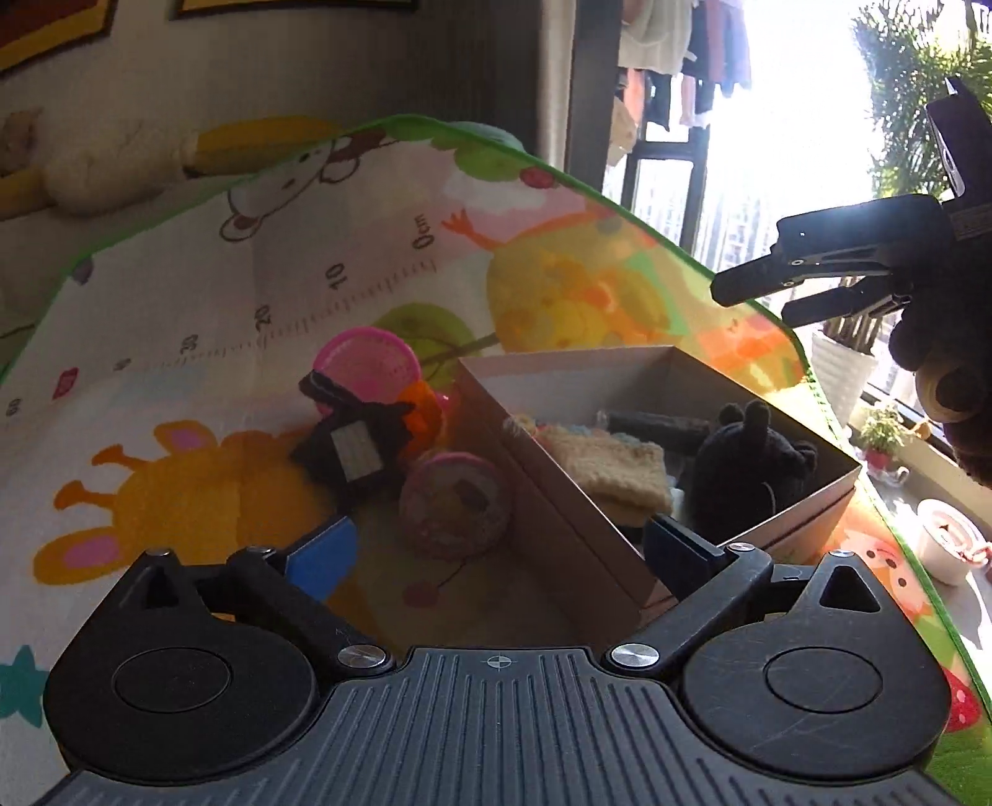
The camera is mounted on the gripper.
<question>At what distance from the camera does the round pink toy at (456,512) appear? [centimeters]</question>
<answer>Around 22.3 cm.</answer>
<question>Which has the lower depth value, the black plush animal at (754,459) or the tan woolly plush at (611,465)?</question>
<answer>The black plush animal, it seems.</answer>
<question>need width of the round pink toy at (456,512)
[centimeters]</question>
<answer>I'd put it at 5.6 cm.</answer>
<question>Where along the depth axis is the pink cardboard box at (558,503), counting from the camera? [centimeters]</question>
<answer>About 19.7 cm from the camera.</answer>
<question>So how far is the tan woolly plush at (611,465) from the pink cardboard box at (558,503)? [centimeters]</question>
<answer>Just about 6.8 cm.</answer>
